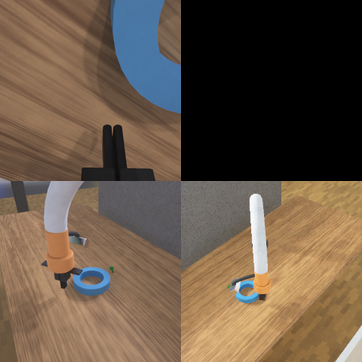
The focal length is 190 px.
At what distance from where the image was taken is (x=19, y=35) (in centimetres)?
11.4

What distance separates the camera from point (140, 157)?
0.602 ft

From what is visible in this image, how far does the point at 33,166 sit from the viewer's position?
20.1cm

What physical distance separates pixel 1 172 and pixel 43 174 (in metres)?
0.046

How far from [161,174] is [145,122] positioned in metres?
0.083

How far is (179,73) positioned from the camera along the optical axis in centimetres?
10.8

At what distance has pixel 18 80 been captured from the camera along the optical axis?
0.439ft

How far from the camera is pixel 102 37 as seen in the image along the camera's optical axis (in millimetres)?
112

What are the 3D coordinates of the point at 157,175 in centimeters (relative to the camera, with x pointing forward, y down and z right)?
(20.2, 9.0, 7.1)

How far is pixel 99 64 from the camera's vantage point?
0.405 feet

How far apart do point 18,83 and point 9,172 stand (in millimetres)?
127

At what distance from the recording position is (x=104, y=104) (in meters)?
0.144

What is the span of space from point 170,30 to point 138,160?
130mm

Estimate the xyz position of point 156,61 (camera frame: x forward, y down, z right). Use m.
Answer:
(0.094, -0.014, 0.033)

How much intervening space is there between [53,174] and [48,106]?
0.101 meters

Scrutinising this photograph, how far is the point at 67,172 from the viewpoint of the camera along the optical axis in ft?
0.672

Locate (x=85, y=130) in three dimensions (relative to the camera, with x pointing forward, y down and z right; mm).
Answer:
(163, 34, -5)
